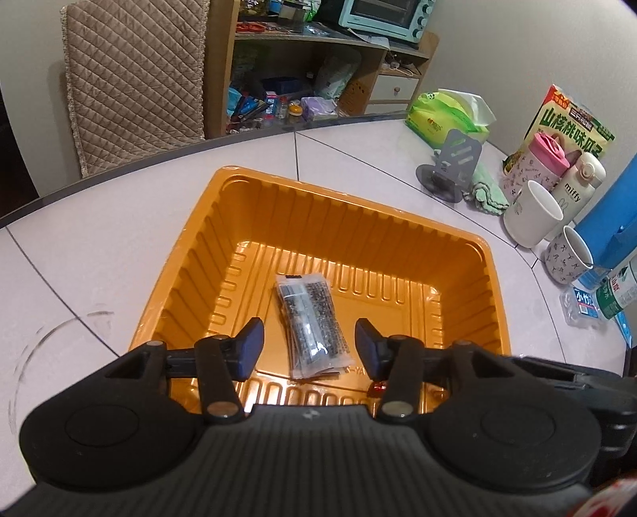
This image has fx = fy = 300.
The surface at (x=94, y=327) vs the surface at (x=490, y=200), which is nearer the lens? the surface at (x=94, y=327)
Distance of the surface at (x=394, y=248) relative to the surface at (x=490, y=200) in centimeters? about 26.8 centimetres
From this vantage point, how far off is the surface at (x=394, y=248) in centimeters? about 28.1 centimetres
How far from the camera would you say the surface at (x=220, y=319) is in centimeters? about 23.4 centimetres
Say the depth of the surface at (x=374, y=181). (in centimeters) about 39.8 centimetres
How far does the camera sit from the surface at (x=226, y=298) in centimeters? about 24.7 centimetres
Length of the straight line joining the surface at (x=374, y=181) and the surface at (x=220, y=319) in centimeters? about 27.6 centimetres
Depth of the surface at (x=104, y=234) from the viewer in centimeters? about 24.8 centimetres
